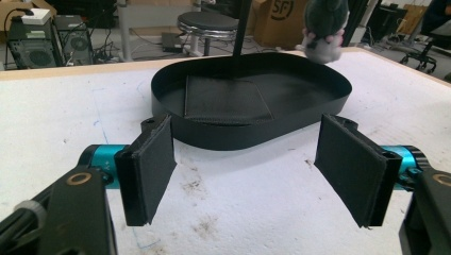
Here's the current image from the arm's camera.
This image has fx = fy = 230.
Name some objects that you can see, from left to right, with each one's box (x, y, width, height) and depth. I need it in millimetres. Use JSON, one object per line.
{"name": "black computer tower", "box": [7, 19, 56, 50], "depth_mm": 1082}
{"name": "white power adapter", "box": [21, 8, 30, 18], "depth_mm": 1224}
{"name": "black computer tower", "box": [54, 15, 39, 51], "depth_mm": 1324}
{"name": "black oval tray", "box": [151, 53, 201, 98], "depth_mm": 366}
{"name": "black round stool", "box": [178, 12, 60, 44], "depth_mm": 1059}
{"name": "cardboard box", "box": [253, 0, 54, 49], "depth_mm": 2426}
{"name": "gray plush toy", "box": [304, 0, 45, 64], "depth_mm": 336}
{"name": "black computer tower", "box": [364, 5, 43, 36], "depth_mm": 3422}
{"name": "cardboard box", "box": [397, 4, 31, 30], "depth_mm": 3472}
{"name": "black office chair", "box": [400, 32, 51, 41], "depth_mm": 2639}

